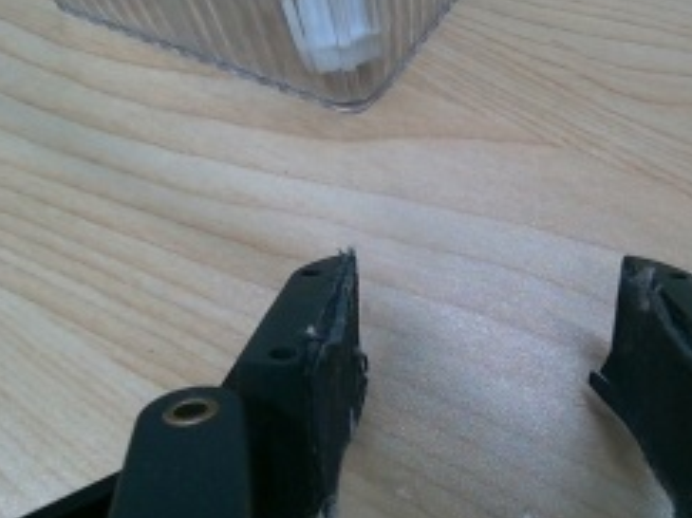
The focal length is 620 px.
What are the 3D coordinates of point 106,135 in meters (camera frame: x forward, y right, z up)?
(0.154, -0.054, 0.028)

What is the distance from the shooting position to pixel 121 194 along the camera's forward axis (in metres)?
0.143

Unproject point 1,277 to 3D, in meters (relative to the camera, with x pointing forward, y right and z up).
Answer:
(0.136, -0.069, -0.004)

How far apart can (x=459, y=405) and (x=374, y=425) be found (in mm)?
15

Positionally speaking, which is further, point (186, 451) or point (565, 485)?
point (565, 485)

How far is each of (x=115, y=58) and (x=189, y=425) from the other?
128 mm

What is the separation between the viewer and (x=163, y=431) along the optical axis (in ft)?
0.215

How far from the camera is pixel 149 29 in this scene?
0.533 feet

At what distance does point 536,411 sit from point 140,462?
0.217 feet

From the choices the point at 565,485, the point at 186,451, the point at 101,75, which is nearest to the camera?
the point at 186,451

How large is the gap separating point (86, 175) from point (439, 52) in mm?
86

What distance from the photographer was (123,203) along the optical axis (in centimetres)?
14.1

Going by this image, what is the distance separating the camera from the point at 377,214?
129 mm

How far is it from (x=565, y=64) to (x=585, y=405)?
0.277 feet

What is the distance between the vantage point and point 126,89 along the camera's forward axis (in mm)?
161

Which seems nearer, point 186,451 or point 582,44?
point 186,451

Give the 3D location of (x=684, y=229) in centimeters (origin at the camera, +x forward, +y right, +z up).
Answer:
(11.5, 6.7, 0.6)

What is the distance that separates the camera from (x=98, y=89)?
0.533 ft

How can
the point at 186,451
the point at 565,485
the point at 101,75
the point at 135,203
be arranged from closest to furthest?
the point at 186,451, the point at 565,485, the point at 135,203, the point at 101,75

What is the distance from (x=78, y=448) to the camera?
0.372 ft

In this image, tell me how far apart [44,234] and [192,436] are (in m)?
0.092

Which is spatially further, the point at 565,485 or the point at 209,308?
the point at 209,308

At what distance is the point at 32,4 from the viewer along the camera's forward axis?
0.607ft
